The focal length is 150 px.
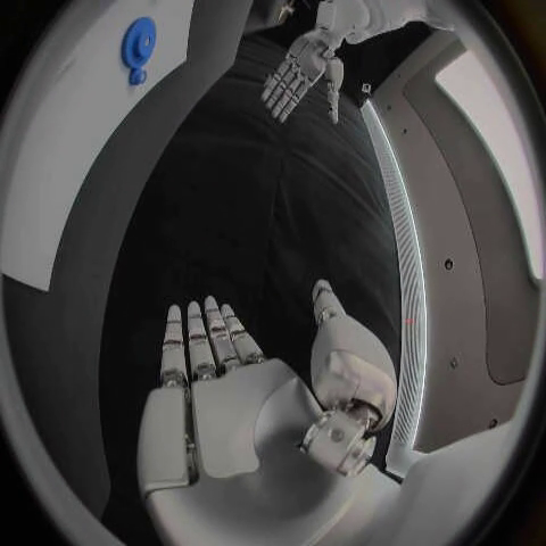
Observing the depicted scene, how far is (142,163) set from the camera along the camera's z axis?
0.654ft
